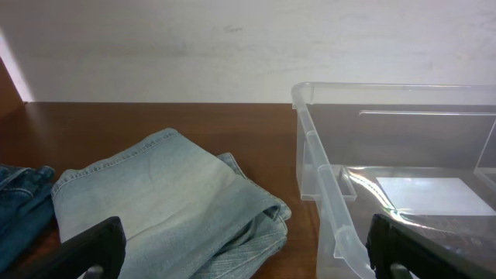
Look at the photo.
gap between jaw tips and the light-blue denim garment at pixel (205, 229)?
Answer: 6.5 inches
How far in front of the tool tip does the dark blue garment at pixel (26, 206) sit along the gripper's pointing direction, ignoring sideways offset?
Answer: 5.8 inches
Which way to the dark blue garment at pixel (26, 206) from the tool tip, left or right?
Answer: Left
